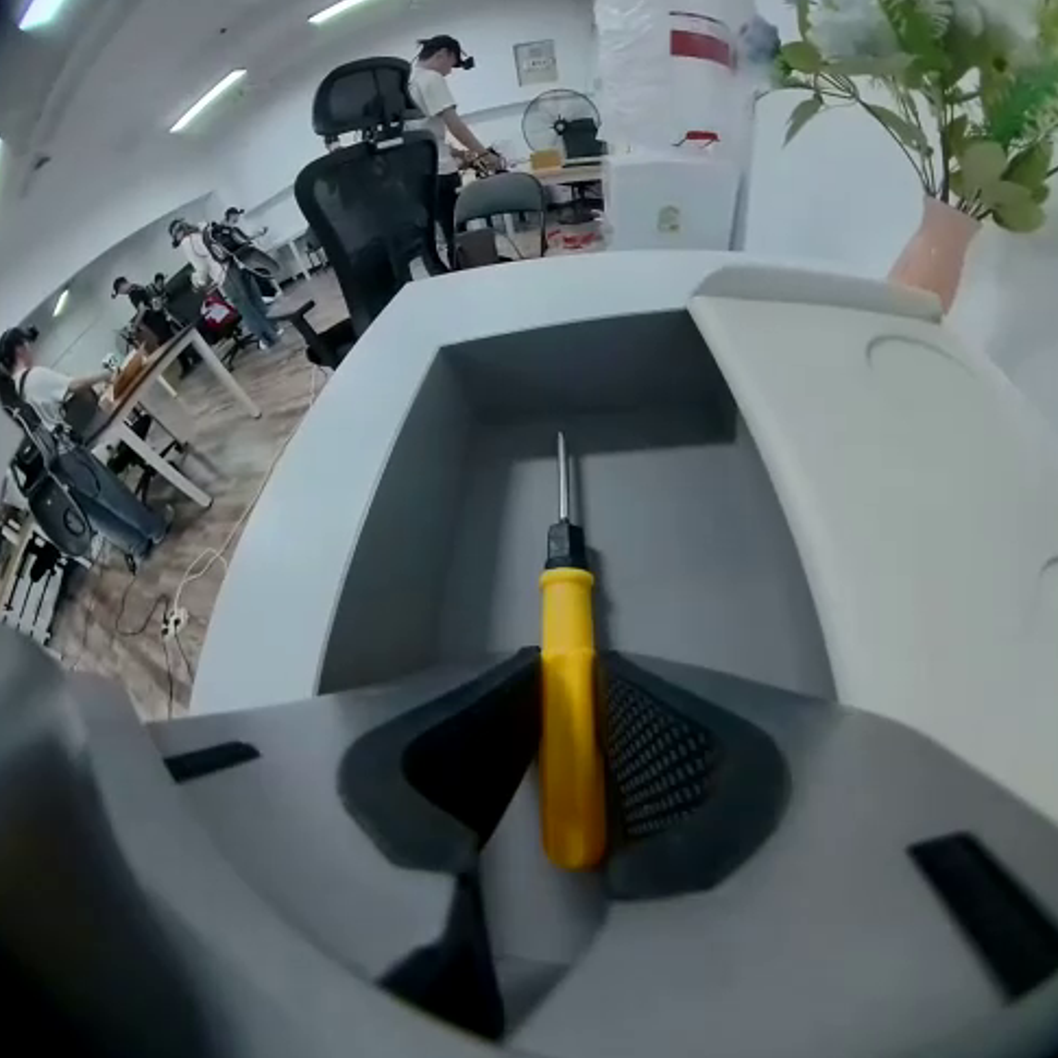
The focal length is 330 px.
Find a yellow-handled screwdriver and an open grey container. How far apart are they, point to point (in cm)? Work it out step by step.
Yellow-handled screwdriver: at (568, 668), depth ≈ 10.2 cm
Open grey container: at (718, 570), depth ≈ 12.3 cm
Offset across the image ≈ 6.5 cm
Depth offset = 12.3 - 10.2 = 2.1 cm
Straight-line distance = √(offset across the image² + depth offset²) = √(6.5² + 2.1²) = 6.8 cm
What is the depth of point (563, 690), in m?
0.100
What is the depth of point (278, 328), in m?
2.672
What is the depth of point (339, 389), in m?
0.243
